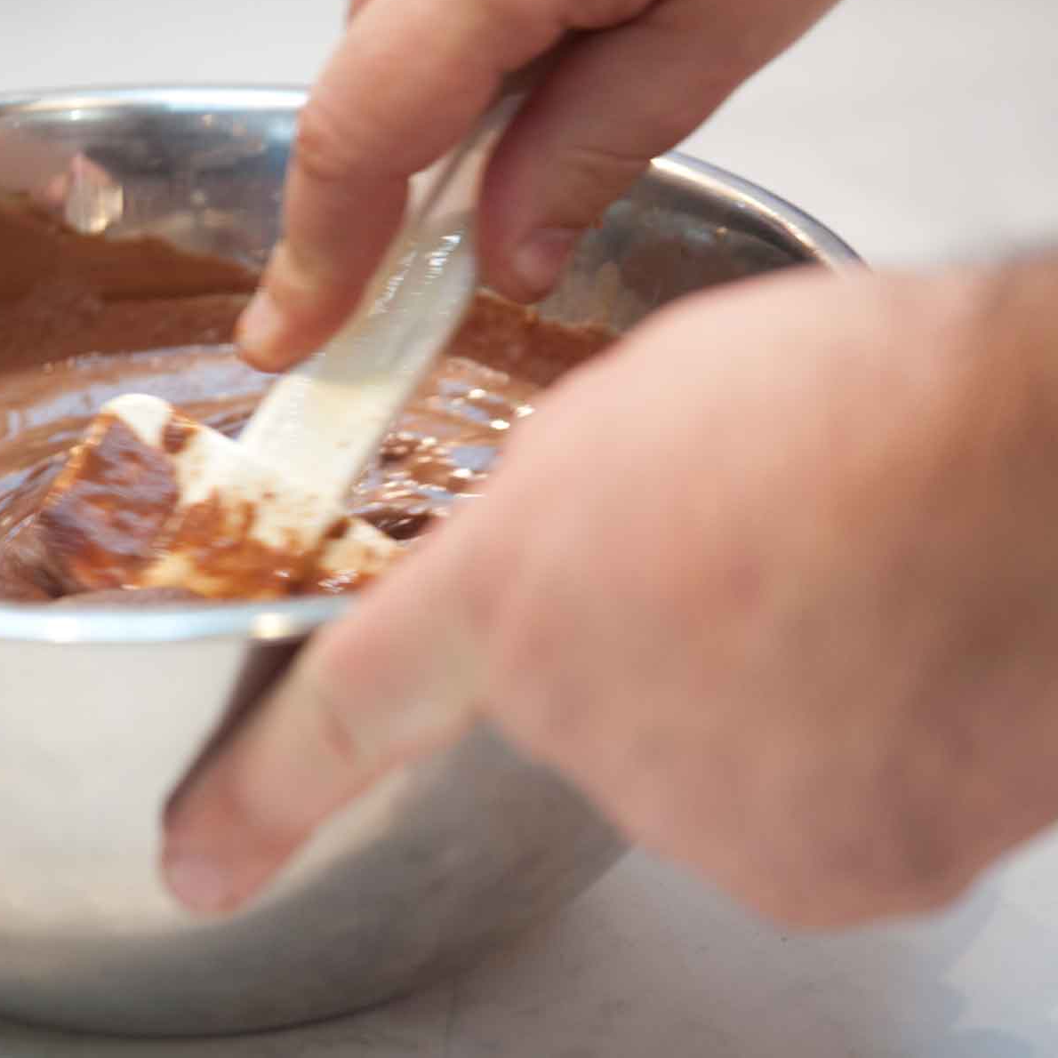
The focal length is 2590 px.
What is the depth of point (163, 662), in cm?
39.0
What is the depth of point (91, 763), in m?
0.401
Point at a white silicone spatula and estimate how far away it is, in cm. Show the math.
Location: (284, 442)
Edge pixels: (91, 587), (506, 117)
Size in the image = √((506 − 91)² + (587 − 117)²) = 627 px
Real size ≈ 12.5 cm
Distance from the camera = focal length × real size / size in the image = 2590 × 12.5 / 627 = 51.6 cm
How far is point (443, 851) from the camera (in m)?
0.418
